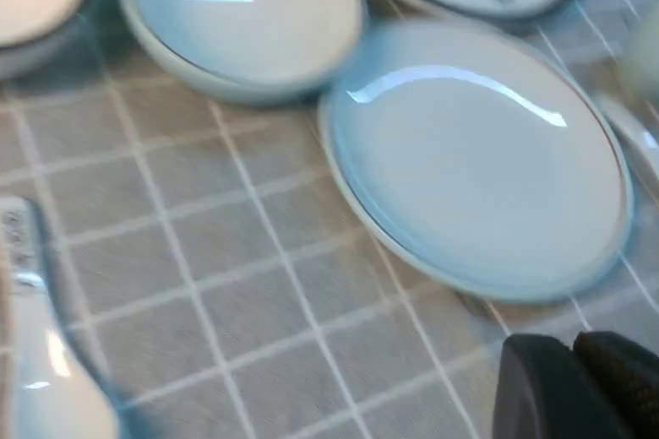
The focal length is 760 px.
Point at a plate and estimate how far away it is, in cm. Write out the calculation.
Location: (476, 159)
Edges: (346, 68), (616, 258)
Size in pixels = √((616 − 346)² + (258 − 68)²) = 330 px
Actual size ≈ 17.3 cm
Distance = focal length × actual size ÷ size in pixels = 760 × 17.3 ÷ 330 = 39.8 cm
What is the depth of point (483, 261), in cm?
38.4
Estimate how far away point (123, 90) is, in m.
0.390
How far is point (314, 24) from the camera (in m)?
0.425
